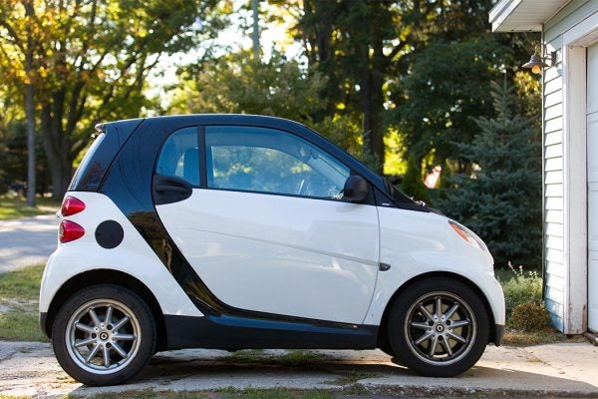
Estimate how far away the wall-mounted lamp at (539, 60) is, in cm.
832.8
